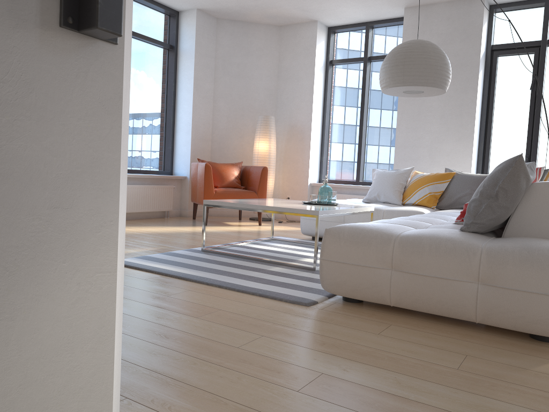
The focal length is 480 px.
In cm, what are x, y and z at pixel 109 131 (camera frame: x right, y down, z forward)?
(-31, -14, 90)

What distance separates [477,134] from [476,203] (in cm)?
401

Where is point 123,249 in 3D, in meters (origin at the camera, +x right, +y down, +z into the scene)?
(-0.34, 0.10, 1.06)

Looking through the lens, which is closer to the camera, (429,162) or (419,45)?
(419,45)

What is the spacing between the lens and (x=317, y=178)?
742 cm

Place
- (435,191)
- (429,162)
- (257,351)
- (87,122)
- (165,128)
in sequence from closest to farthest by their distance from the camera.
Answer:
(87,122) → (257,351) → (435,191) → (429,162) → (165,128)

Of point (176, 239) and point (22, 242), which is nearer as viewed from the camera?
point (22, 242)

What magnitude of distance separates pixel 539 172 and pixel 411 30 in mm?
3928

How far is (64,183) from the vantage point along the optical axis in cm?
84

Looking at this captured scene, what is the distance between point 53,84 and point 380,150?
21.6 ft

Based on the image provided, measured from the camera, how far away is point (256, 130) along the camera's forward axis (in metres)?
7.04

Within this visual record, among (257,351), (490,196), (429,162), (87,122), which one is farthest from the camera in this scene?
(429,162)

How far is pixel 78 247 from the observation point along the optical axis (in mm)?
868

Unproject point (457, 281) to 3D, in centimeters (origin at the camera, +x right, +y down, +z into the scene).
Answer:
(86, 36, 224)

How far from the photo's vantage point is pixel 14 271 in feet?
2.53

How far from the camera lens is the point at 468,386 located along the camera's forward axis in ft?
5.31

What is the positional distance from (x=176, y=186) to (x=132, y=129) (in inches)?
39.4

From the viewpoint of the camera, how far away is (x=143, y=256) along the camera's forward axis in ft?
12.0

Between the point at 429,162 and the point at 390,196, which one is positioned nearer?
the point at 390,196

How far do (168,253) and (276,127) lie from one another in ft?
13.5

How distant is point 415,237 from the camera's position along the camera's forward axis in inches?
94.2

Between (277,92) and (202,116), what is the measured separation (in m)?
1.26

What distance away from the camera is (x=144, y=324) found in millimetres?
2087
